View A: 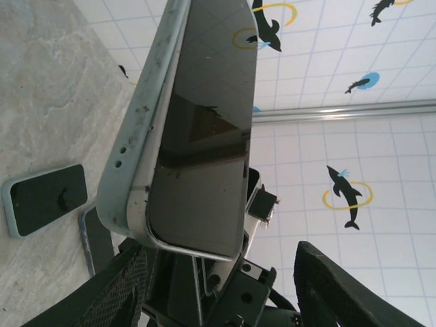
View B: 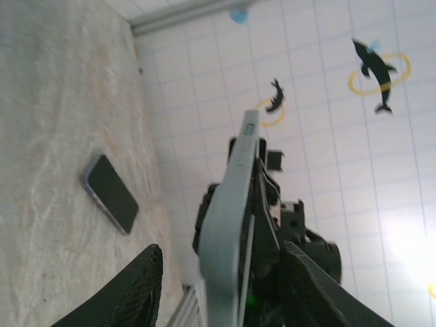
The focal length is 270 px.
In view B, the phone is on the left.
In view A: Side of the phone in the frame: left.
